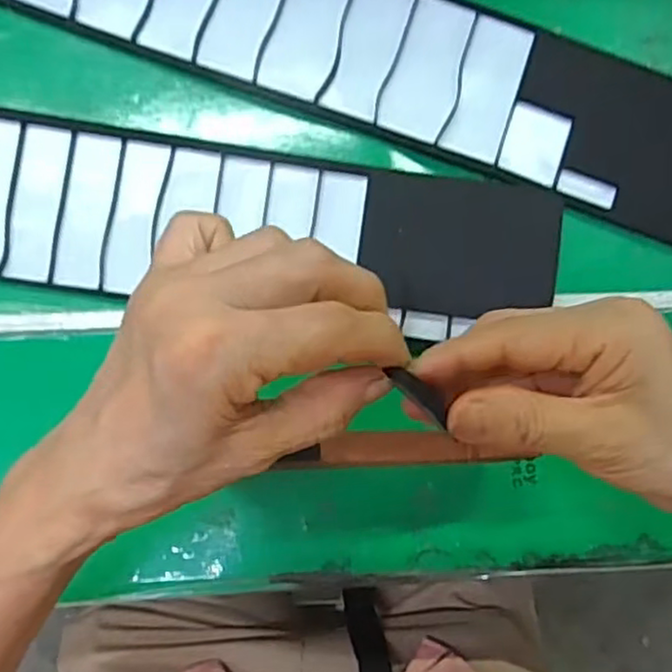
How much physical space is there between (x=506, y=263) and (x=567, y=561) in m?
0.174

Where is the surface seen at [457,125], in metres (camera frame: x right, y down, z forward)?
(0.069, -0.116, 0.432)

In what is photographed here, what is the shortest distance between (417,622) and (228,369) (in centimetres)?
36.2

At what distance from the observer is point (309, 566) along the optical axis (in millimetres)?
364

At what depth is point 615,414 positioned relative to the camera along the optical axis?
0.223 m

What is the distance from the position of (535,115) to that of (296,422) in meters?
0.304

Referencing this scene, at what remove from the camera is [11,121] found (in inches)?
16.04

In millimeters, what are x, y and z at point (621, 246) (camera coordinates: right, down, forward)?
(168, -47, 433)

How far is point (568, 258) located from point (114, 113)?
27.7cm

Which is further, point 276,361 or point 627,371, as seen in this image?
point 627,371

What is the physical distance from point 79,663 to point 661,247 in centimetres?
46.8

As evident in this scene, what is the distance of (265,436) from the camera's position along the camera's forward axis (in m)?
0.208

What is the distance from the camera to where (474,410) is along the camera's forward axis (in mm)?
226

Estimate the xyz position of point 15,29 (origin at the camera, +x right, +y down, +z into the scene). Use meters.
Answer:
(-0.186, -0.170, 0.421)

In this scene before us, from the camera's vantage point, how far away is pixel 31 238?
1.278ft

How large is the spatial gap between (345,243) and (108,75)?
17.0 cm

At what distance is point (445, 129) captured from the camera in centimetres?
43.0

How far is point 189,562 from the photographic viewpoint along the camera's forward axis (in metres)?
0.361

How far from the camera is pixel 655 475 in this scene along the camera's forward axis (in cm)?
22.7
